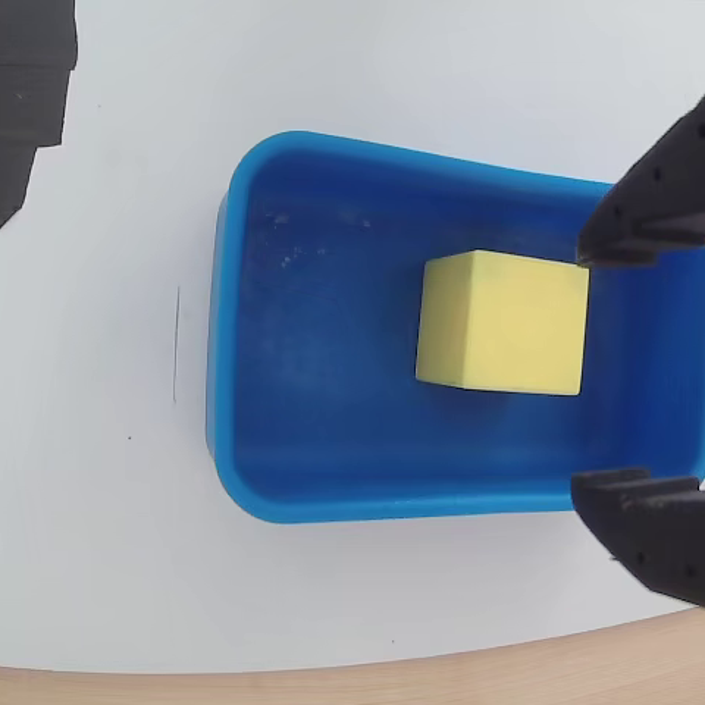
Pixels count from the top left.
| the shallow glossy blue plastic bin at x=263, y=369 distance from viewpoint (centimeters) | 24 |
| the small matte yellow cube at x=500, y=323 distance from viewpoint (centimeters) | 23 |
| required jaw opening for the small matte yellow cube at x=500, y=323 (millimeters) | 33 |
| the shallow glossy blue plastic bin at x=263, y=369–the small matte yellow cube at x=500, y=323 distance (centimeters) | 6 |
